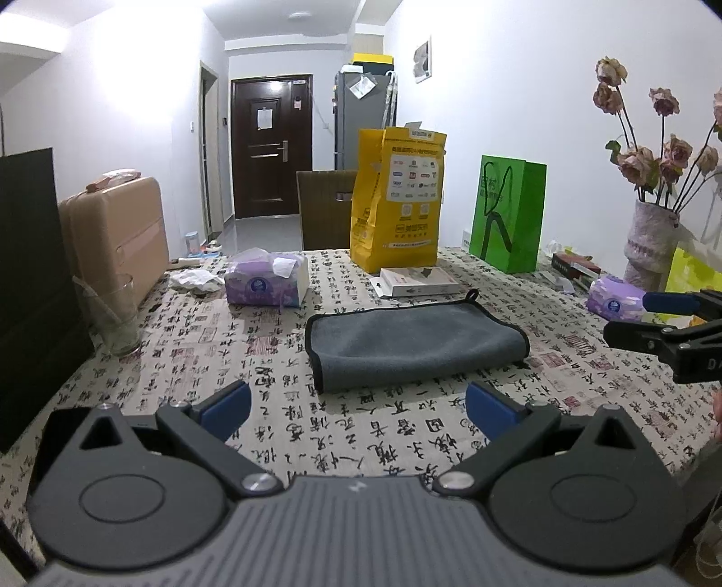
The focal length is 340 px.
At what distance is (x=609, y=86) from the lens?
462 millimetres

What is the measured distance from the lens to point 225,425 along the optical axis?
11.2 centimetres

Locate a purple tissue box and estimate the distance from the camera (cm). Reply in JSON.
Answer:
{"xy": [266, 279], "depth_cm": 54.6}

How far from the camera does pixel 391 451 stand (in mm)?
302

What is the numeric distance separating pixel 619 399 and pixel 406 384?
301mm

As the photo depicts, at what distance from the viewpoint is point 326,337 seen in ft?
1.51

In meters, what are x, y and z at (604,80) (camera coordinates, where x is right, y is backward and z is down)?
(0.518, -0.448, -0.465)

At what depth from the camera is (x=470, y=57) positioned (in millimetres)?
1401

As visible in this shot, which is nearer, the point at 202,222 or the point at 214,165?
the point at 202,222

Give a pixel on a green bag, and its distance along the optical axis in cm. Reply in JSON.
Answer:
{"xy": [508, 214], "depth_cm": 71.5}

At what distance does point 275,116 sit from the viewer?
4176 mm

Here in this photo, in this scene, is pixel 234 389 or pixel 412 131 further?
pixel 412 131

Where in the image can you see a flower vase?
(650,243)

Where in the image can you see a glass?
(115, 315)

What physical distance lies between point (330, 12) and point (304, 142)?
193.3cm

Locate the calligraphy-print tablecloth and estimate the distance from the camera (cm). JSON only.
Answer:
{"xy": [361, 434], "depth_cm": 32.3}

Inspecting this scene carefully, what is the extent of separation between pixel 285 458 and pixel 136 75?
3.23m

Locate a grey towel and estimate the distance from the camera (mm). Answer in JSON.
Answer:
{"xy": [413, 343], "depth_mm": 450}

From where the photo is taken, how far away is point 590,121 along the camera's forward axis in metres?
0.78

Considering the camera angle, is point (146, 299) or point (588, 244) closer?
point (146, 299)

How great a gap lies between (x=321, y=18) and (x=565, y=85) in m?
3.57

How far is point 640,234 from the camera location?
0.56 metres

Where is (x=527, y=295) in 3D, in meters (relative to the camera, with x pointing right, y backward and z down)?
(0.346, -0.634, -0.012)
